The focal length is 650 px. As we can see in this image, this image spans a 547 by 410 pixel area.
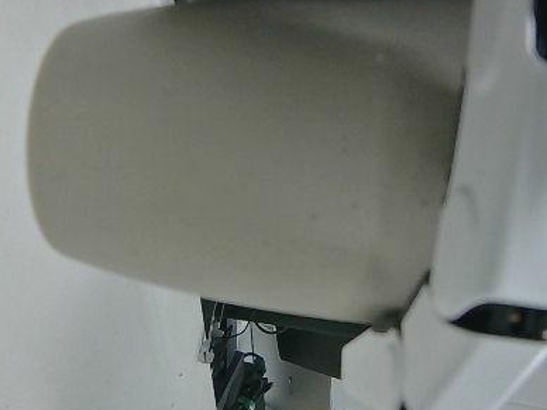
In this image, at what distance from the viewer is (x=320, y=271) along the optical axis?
10.9cm

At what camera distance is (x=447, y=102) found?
0.342ft

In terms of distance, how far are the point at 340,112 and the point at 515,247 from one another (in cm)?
3.8

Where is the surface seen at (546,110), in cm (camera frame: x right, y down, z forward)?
(3.2, -1.1, 7.4)

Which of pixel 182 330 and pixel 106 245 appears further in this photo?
pixel 182 330

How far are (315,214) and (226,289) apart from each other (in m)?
0.025

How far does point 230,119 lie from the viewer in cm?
10.9

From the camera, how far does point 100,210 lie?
0.393 ft

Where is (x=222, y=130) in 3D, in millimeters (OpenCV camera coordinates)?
(-9, -13, 110)

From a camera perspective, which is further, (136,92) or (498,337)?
(136,92)

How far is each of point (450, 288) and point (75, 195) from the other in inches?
2.75

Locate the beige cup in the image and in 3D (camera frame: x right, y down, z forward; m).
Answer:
(247, 157), at (-0.004, -0.008, 0.108)

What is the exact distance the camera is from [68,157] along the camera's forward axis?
0.396ft

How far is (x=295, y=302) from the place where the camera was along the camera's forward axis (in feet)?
0.380

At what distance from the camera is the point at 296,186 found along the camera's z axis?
0.106 m

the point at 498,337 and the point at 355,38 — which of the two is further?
the point at 355,38

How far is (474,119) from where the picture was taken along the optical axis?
8.2 cm

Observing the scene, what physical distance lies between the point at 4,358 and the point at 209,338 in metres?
0.489
